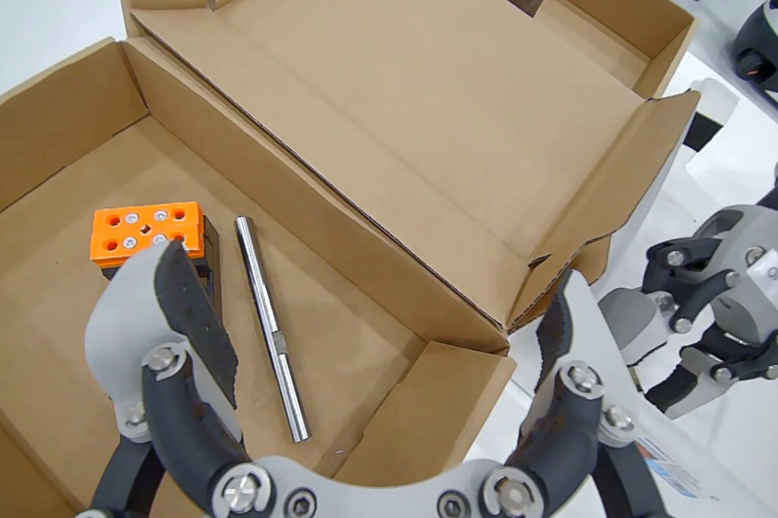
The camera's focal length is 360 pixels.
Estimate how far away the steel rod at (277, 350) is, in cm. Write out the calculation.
Actual size ≈ 14.9 cm
Edges: (240, 216), (302, 440)
Size in pixels = sqrt((302 - 240)^2 + (440 - 216)^2) = 232 px
Distance from the camera = focal length * actual size / size in pixels = 360 * 14.9 / 232 = 23.1 cm
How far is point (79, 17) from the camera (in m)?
1.175
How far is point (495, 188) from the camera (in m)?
0.251
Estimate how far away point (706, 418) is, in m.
0.268
